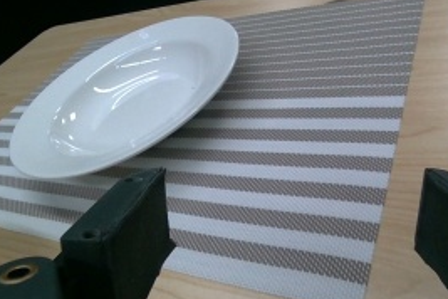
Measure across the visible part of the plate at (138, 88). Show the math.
Physical span ≈ 20.4 cm
Edge pixels: (13, 164), (235, 31)
Apparent span = sqrt((235 - 13)^2 + (164 - 31)^2) = 259 px
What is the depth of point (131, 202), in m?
0.078
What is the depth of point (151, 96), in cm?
34.9
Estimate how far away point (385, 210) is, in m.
0.193
